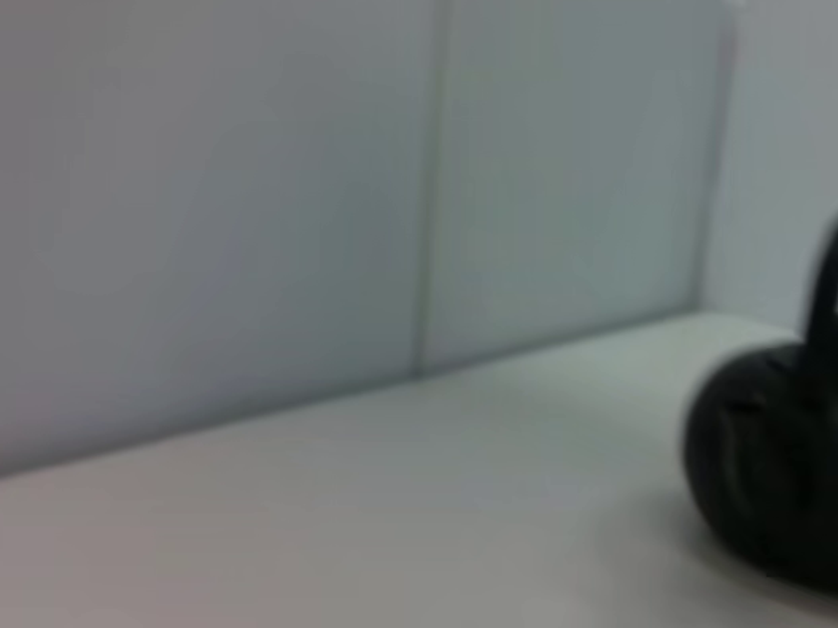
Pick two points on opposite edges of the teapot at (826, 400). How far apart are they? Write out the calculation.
Actual size ~ 14.7 cm
Edge pixels: (826, 242), (826, 592)
Size in the image = 592 - 242 = 350 px
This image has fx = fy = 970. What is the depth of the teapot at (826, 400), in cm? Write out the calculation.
Depth = focal length * actual size / size in the image = 970 * 14.7 / 350 = 40.7 cm
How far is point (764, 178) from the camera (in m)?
0.91
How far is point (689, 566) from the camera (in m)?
0.43
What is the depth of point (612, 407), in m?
0.63
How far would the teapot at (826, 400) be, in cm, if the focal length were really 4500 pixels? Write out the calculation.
Depth = focal length * actual size / size in the image = 4500 * 14.7 / 350 = 189.0 cm
